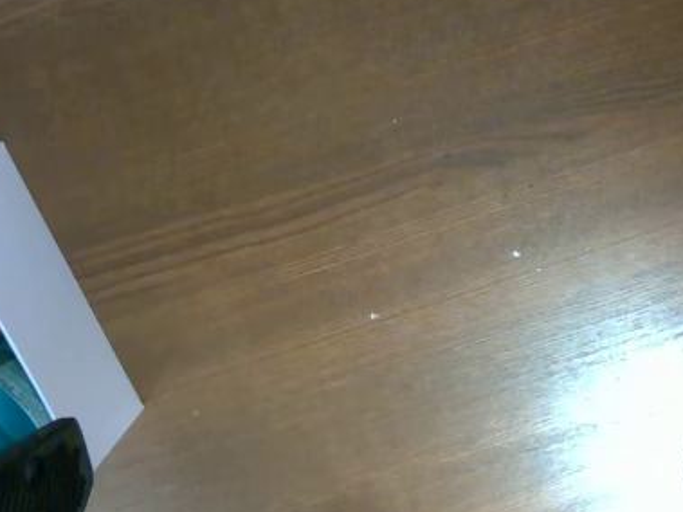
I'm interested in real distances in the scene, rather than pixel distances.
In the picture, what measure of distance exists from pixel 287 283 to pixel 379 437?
0.397 ft

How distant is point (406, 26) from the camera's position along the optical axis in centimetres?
35.7

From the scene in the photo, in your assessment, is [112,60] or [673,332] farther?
[673,332]

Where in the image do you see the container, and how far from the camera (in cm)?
[53, 312], 33.4 cm

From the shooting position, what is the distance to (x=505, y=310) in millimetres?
384

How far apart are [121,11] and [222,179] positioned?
117 millimetres

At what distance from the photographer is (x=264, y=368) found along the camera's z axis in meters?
0.388

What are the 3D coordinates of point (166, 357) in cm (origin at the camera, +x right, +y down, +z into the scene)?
(-11.3, 6.6, 38.6)

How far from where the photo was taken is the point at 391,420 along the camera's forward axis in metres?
0.395

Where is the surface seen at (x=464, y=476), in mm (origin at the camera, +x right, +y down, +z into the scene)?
(84, 151, 401)

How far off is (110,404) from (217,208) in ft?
0.433

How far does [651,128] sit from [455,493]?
277mm

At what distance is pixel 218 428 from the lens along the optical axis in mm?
394

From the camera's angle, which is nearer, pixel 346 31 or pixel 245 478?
pixel 346 31

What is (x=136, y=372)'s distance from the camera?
1.272ft

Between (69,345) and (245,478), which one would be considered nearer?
(69,345)

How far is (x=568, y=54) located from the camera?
36.0 cm

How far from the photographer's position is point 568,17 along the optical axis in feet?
1.170
